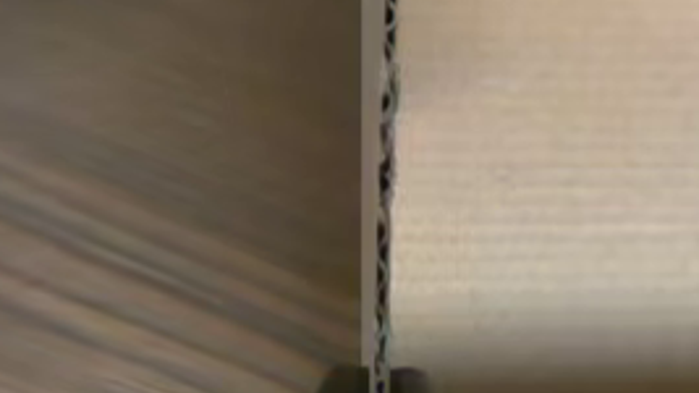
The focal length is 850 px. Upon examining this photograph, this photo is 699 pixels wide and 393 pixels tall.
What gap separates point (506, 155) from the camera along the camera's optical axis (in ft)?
0.759

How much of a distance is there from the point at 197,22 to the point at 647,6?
126 millimetres

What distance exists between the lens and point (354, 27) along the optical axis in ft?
0.762

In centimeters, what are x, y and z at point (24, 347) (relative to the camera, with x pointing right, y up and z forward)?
(-8.1, -3.7, 22.2)

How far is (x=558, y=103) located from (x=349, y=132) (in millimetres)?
59

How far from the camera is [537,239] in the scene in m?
0.232

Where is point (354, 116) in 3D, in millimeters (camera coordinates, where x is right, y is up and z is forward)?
(2, 22, 231)

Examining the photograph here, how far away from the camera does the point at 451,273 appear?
0.230 meters

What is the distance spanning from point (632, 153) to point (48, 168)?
0.515 ft

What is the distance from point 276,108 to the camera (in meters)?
0.229

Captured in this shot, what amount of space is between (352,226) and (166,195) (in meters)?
0.049

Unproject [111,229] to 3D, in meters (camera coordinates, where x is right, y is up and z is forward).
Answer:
(-0.061, -0.008, 0.225)

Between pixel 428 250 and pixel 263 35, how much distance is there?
0.073 meters

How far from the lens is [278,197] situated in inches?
8.97

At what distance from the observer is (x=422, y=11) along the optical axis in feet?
0.756

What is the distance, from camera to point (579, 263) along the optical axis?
9.14 inches

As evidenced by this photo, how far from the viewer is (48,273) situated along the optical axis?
223mm

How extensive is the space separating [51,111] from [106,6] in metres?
0.031
